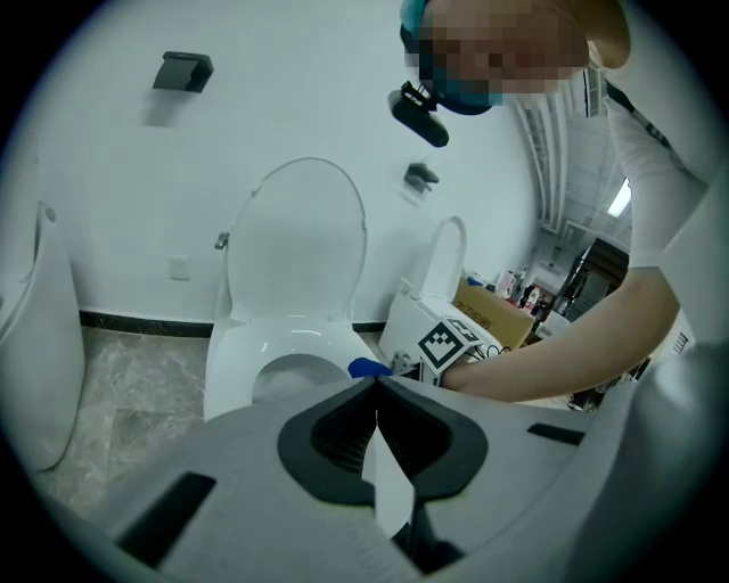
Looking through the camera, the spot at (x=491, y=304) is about 1.13 meters away.
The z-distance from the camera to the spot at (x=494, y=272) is 2.19 meters.
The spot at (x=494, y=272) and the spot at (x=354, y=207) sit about 2.56 meters from each other.
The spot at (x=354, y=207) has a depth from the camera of 0.45 meters.
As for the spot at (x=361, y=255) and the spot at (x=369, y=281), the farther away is the spot at (x=369, y=281).
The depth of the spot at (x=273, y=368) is 0.42 meters.
